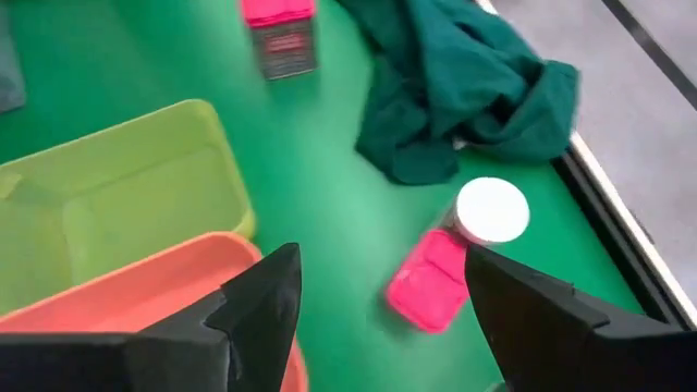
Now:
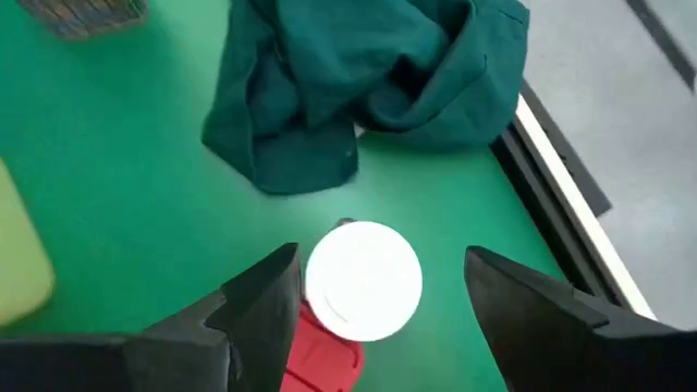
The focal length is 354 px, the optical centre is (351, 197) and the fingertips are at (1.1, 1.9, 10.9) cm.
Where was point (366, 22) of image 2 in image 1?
[478, 73]
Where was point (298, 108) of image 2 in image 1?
[426, 126]
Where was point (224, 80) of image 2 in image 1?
[373, 108]
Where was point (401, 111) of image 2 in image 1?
[495, 130]
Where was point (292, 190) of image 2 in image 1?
[415, 181]
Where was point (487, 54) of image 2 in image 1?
[551, 98]
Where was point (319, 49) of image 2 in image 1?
[447, 88]
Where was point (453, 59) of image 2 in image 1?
[531, 99]
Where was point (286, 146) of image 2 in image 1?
[411, 153]
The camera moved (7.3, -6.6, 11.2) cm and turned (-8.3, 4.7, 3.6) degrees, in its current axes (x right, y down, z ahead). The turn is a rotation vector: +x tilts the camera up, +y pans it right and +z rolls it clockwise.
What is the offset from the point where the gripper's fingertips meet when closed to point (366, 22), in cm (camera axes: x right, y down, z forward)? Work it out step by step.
Same point in image 1: (478, 73)
Lens distortion: small
With the camera's turn undone = (478, 73) rotated by (8.3, -4.7, -3.6) degrees = (443, 9)
Disparity in x = 443 - 366 = 77 px
Pixels from centre = 443 - 351 = 92 px
Depth = (focal length * move right - pixels from centre * move ahead) / disparity = (354 * 7.3 - 92 * 11.2) / 77 = (2584.2 - 1030.4) / 77 = 1553.8 / 77 = 20.2 cm
Right of the camera = (x - centre x) * depth / focal length = (366 - 351) * 20.2 / 354 = 0.9 cm
Down from the camera = (y - centre y) * depth / focal length = (22 - 197) * 20.2 / 354 = -10.0 cm
From the fingertips = (right, down, depth) - fingertips = (0.9, -10.0, 20.2) - (1.1, 1.9, 10.9) = (-0.2, -11.9, 9.3) cm
Is that point where the fingertips would close? no
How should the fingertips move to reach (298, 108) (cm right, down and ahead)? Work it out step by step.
Same point in image 1: (426, 126)
Lens distortion: small
With the camera's turn undone = (426, 126) rotated by (8.3, -4.7, -3.6) degrees = (392, 68)
Disparity in x = 392 - 298 = 94 px
Pixels from centre = 392 - 351 = 41 px
Depth = (focal length * move right - pixels from centre * move ahead) / disparity = (354 * 7.3 - 41 * 11.2) / 94 = (2584.2 - 459.2) / 94 = 2125 / 94 = 22.6 cm
Right of the camera = (x - centre x) * depth / focal length = (298 - 351) * 22.6 / 354 = -3.4 cm
Down from the camera = (y - centre y) * depth / focal length = (108 - 197) * 22.6 / 354 = -5.7 cm
From the fingertips = (right, down, depth) - fingertips = (-3.4, -5.7, 22.6) - (1.1, 1.9, 10.9) = (-4.5, -7.6, 11.7) cm
Is that point where the fingertips would close? no
